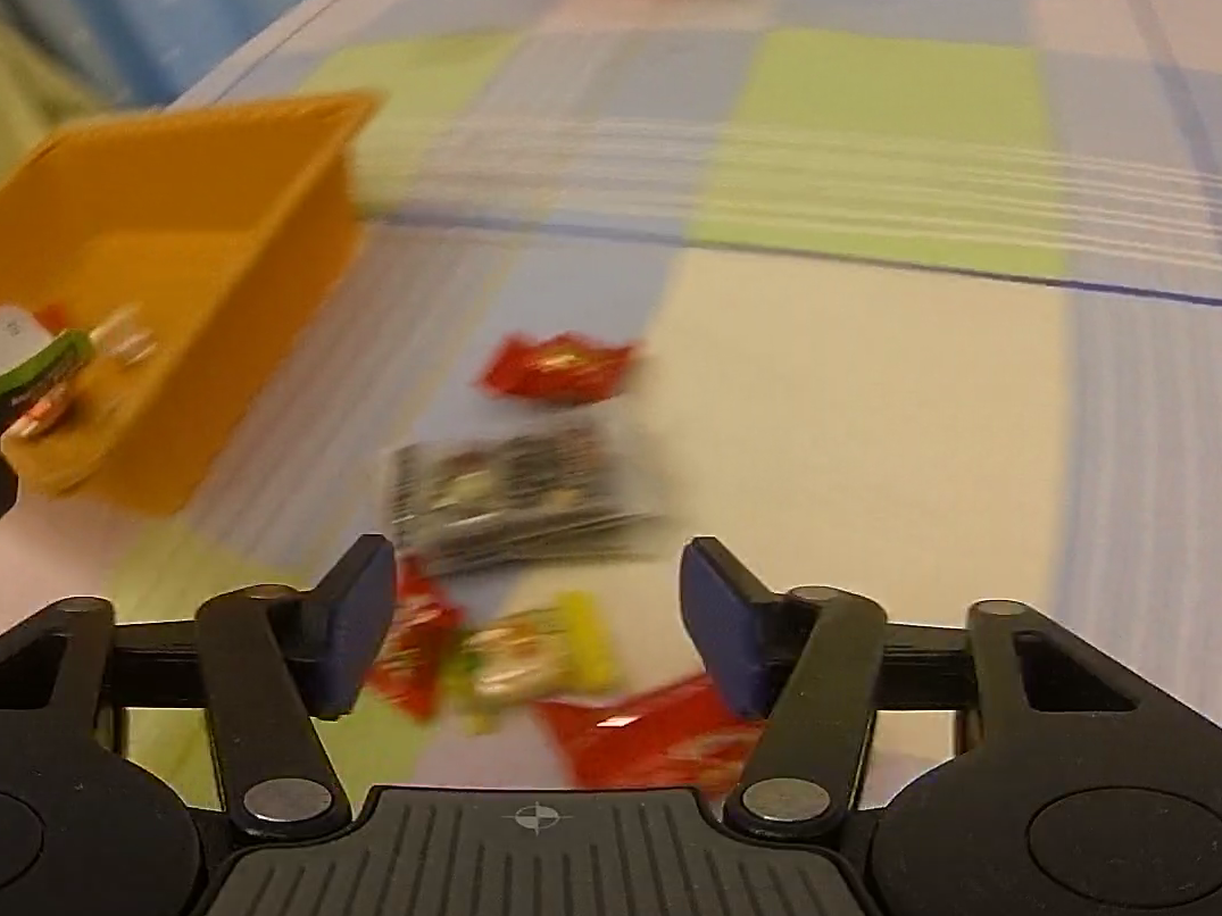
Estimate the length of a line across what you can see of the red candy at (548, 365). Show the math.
True size ≈ 4.4 cm
Edges: (493, 359), (624, 375)
Size in the image = √((624 − 493)² + (375 − 359)²) = 132 px
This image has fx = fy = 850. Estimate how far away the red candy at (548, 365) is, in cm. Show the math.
Distance from the camera = focal length × true size ÷ size in the image = 850 × 4.4 ÷ 132 = 28.3 cm
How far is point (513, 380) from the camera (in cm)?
28.3
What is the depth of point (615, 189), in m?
0.366
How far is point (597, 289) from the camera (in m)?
0.325
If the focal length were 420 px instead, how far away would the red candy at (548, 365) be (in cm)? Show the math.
Distance from the camera = focal length × true size ÷ size in the image = 420 × 4.4 ÷ 132 = 14.0 cm
